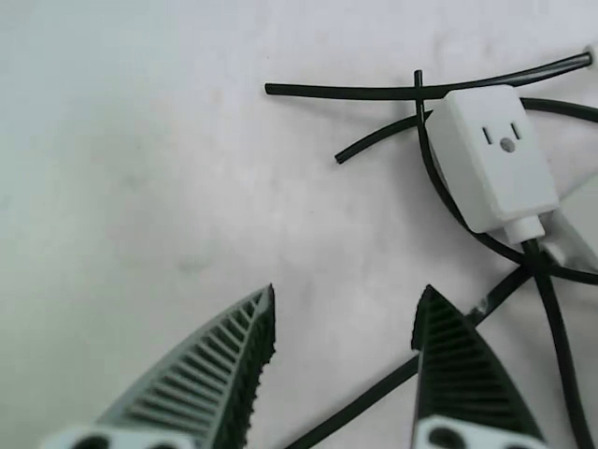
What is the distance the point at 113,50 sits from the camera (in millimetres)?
206

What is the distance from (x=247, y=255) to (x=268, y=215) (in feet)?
0.062

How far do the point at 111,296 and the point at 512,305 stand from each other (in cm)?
16.1

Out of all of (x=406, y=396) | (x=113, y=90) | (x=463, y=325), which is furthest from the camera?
(x=113, y=90)

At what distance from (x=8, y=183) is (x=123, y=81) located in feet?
0.241

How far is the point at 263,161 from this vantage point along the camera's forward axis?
182 mm

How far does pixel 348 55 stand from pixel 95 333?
0.528 feet

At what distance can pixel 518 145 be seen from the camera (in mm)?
141

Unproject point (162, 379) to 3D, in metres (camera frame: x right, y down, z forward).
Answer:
(-0.029, 0.032, 0.089)

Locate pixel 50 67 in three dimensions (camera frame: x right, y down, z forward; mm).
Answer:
(-124, -78, 211)

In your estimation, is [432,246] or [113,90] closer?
[432,246]

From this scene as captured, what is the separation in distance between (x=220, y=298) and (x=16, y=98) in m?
0.148

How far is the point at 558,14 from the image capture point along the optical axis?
0.172m

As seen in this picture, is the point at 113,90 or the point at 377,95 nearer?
the point at 377,95

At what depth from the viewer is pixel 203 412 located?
83 mm

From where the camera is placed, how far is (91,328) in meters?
0.181

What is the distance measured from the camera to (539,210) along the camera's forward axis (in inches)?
5.47

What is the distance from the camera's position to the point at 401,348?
0.158 m

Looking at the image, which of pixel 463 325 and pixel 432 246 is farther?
pixel 432 246

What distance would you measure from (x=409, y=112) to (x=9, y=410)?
8.33 inches

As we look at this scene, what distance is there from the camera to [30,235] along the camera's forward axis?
0.195 metres

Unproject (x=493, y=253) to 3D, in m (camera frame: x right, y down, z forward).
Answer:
(0.073, 0.010, 0.159)

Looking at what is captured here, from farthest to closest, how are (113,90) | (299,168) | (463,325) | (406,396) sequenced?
1. (113,90)
2. (299,168)
3. (406,396)
4. (463,325)
